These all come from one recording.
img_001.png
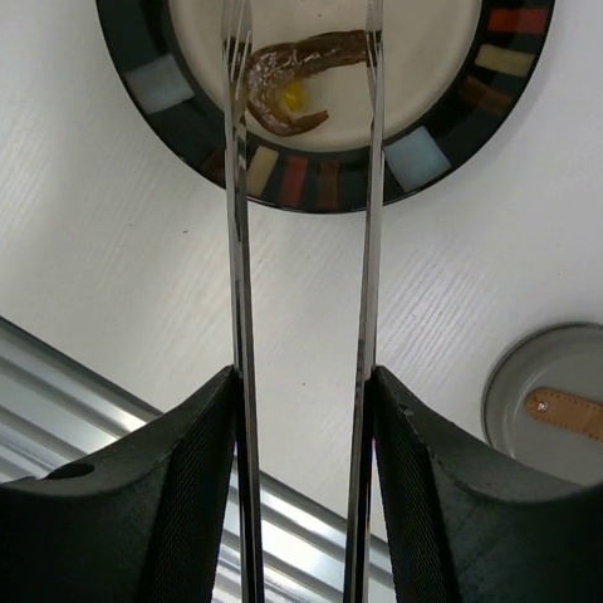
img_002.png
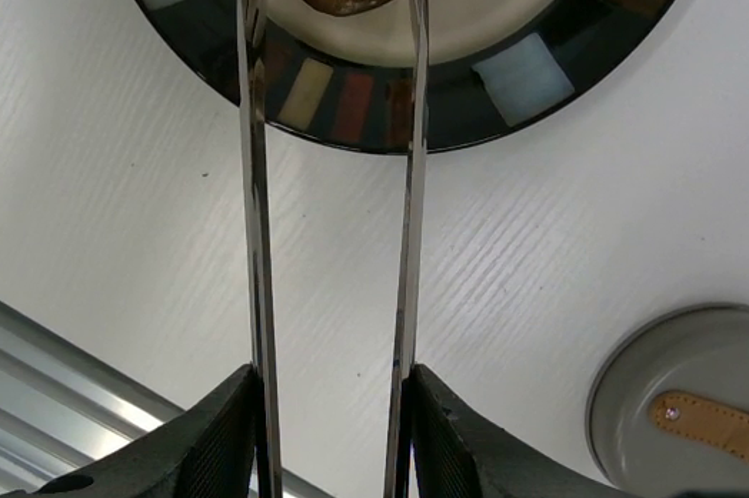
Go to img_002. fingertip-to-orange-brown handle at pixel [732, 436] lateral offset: right: 0.172 m
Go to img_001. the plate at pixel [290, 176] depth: 0.258 m
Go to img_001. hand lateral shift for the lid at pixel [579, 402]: right: 0.154 m
